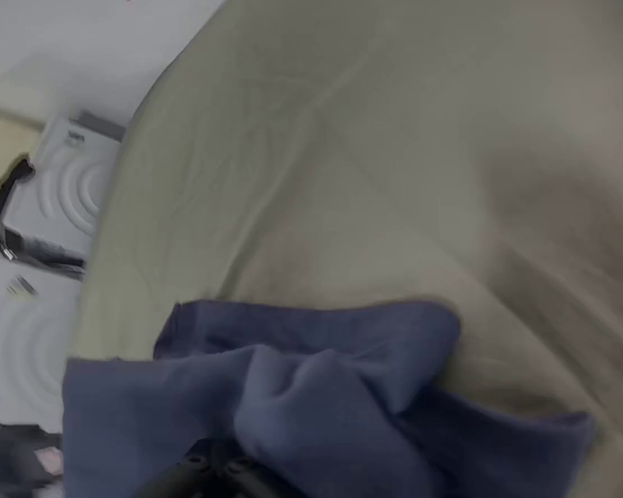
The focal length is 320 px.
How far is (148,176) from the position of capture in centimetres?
43.0

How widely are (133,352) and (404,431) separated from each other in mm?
256

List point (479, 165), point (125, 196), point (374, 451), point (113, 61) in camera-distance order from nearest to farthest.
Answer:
point (374, 451), point (479, 165), point (125, 196), point (113, 61)

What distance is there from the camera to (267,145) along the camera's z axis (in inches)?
7.40

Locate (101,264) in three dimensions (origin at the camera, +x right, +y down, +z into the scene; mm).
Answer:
(-412, 20, 536)

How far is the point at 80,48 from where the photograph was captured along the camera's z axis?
85.0 cm

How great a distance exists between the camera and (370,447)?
0.071 meters

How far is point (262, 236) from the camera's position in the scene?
15.9 centimetres

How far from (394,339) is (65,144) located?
4.548ft

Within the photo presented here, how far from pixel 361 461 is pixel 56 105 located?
1.664 m

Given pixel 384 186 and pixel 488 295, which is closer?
pixel 488 295

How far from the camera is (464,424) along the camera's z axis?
7.1cm

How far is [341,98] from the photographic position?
0.502ft

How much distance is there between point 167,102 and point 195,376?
60.4 cm

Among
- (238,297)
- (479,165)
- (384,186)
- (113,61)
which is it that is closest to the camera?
(479,165)

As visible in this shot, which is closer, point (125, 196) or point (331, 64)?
point (331, 64)

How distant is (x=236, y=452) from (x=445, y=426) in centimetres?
6.3

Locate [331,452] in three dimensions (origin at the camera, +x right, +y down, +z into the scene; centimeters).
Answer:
(0.8, 5.0, 7.0)

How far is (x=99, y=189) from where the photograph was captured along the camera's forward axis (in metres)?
1.027

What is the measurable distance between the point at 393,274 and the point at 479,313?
0.101 ft

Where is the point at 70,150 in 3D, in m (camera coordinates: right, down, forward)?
(-0.904, -0.439, 0.981)

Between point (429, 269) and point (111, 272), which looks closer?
point (429, 269)

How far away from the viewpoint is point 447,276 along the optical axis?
3.49 inches
